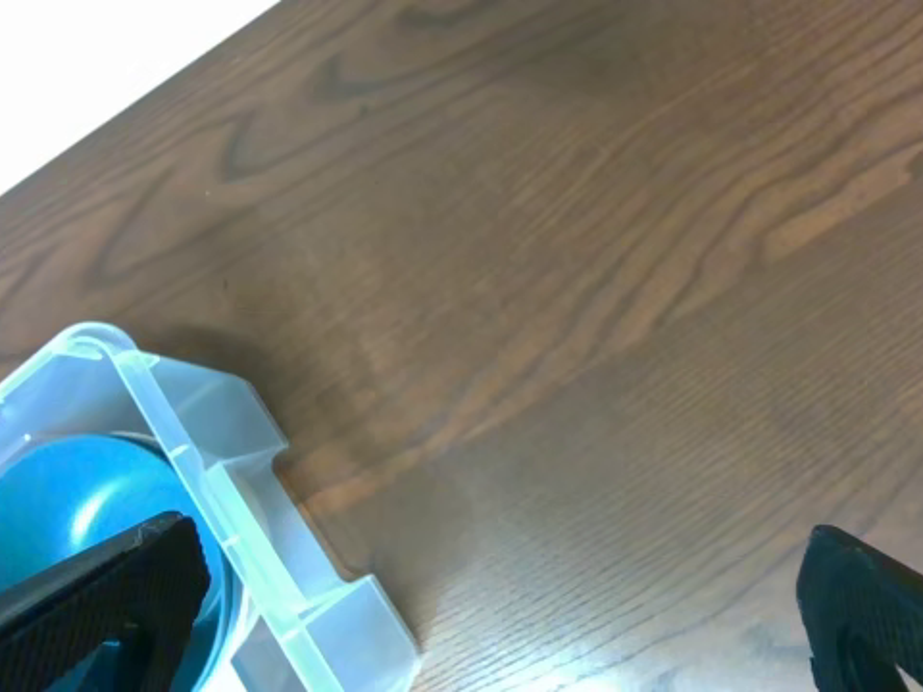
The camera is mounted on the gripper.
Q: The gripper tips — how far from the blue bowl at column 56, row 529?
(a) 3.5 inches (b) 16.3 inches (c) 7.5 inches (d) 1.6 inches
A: (b)
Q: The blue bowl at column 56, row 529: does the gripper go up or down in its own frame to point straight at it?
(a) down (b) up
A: (a)
